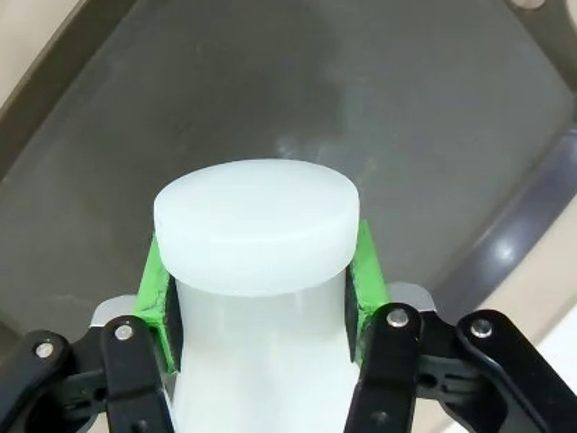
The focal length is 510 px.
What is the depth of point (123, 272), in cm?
28.2
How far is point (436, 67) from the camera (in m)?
0.27
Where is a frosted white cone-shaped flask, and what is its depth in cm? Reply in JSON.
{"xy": [256, 236], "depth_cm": 11.1}
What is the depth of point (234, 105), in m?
0.26
